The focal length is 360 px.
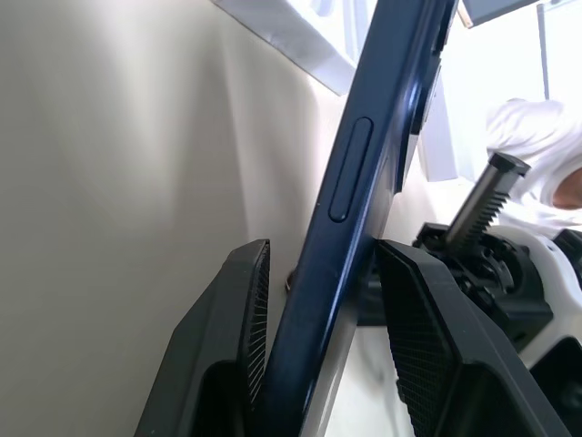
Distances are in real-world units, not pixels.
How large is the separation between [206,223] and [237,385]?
0.06 metres

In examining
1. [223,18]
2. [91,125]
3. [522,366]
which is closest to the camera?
[522,366]

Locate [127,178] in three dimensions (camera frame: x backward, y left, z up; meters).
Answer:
(-0.088, 0.040, 0.010)

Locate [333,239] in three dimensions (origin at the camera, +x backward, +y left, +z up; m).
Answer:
(-0.070, -0.008, -0.004)

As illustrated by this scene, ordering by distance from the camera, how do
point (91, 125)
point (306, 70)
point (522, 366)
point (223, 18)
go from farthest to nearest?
point (306, 70) > point (223, 18) > point (91, 125) > point (522, 366)

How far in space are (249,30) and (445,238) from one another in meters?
0.12

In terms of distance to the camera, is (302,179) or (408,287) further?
(302,179)

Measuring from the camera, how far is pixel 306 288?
0.07m

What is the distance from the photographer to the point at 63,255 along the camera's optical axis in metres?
0.07

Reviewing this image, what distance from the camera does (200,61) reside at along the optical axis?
11.3cm

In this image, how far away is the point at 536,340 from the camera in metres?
0.14

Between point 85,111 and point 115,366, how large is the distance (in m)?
0.06

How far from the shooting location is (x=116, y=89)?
0.290 feet

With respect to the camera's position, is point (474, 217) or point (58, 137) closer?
point (58, 137)

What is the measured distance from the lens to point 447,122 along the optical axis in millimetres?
315

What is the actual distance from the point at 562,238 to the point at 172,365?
194 millimetres

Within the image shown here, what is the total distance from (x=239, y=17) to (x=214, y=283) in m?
0.10

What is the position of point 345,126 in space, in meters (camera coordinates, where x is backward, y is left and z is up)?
(-0.074, -0.011, 0.020)

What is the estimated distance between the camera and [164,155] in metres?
0.10

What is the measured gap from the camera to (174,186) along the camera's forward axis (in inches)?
3.87

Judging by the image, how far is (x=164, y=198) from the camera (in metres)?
0.10

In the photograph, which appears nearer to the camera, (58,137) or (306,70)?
(58,137)
